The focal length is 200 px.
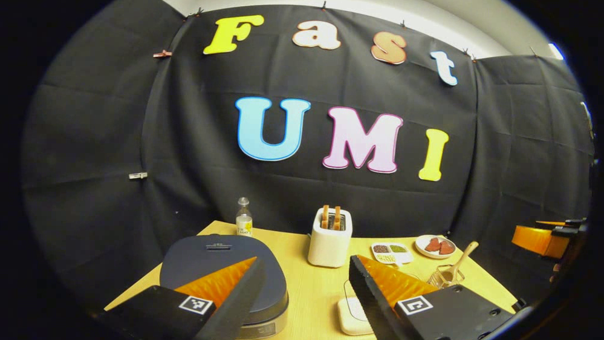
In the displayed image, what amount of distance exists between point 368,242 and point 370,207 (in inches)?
7.14

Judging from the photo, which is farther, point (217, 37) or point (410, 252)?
point (217, 37)

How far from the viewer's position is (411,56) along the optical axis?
2.406 feet

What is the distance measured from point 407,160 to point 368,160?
0.650 ft

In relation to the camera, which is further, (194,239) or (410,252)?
(410,252)

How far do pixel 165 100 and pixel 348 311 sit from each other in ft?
3.986

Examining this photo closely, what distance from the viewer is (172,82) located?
0.738 metres

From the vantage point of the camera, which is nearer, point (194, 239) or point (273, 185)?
point (194, 239)

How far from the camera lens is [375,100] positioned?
77.8 cm

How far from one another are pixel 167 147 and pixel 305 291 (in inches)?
35.95

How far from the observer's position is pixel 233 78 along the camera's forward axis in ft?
2.550

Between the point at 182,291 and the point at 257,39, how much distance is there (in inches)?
42.93

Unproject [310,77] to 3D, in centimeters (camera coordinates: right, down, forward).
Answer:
(3.5, -46.9, 77.5)

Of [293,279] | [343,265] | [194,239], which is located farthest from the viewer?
[343,265]

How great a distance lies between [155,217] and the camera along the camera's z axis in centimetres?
76.5

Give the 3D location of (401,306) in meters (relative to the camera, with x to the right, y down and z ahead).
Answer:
(0.045, 0.071, 0.058)

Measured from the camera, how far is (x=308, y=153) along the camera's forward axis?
80.3 centimetres

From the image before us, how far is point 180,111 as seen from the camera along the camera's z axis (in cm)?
76.9

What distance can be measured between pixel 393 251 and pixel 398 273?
0.665 m

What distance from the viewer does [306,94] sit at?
2.571 ft

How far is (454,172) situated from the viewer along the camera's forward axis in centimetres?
78.9

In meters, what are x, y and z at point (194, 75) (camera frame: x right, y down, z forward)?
(-0.545, -0.543, 0.756)

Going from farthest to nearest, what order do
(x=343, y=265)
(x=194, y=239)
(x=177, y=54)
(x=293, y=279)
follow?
(x=177, y=54) → (x=343, y=265) → (x=293, y=279) → (x=194, y=239)
